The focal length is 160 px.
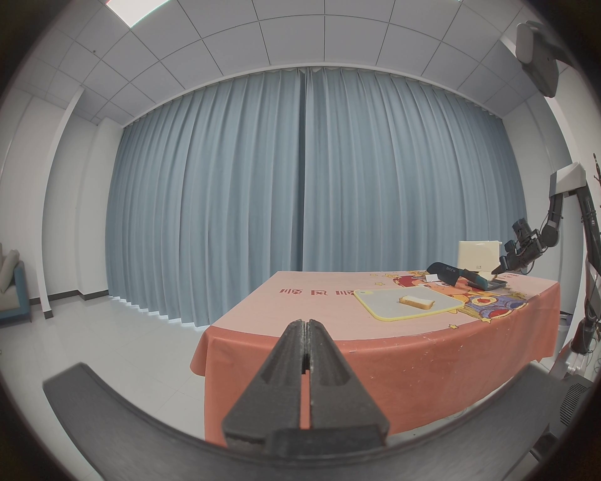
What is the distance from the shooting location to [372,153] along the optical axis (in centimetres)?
123.0

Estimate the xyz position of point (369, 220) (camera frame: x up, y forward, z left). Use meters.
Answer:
(0.151, 1.244, -0.561)

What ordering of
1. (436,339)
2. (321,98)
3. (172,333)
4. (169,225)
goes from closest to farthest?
(436,339)
(172,333)
(321,98)
(169,225)

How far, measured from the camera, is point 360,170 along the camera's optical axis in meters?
1.238

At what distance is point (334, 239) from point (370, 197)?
0.457m

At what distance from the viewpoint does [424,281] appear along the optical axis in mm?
511

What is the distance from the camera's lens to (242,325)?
0.869 feet

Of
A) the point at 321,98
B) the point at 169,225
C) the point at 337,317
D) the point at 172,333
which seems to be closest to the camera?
the point at 337,317

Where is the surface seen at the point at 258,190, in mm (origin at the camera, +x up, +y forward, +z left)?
(417, 1318, 349)

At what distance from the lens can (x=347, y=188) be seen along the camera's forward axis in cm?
126.1

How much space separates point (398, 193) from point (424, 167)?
40.2 centimetres

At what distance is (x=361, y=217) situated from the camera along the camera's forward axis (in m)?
1.240

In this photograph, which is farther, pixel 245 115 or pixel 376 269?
pixel 245 115

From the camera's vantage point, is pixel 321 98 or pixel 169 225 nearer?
pixel 321 98

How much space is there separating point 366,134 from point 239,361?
5.482ft

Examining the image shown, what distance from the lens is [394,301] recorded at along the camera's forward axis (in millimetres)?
360

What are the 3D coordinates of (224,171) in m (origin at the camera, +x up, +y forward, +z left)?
(0.628, 1.353, 0.686)

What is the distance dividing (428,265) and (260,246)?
1477mm

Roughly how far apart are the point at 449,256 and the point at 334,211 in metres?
1.168

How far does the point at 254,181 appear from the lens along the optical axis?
1318mm

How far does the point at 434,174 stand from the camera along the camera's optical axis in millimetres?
1154

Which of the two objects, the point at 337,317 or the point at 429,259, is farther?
the point at 429,259

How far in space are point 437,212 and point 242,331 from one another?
1648 mm
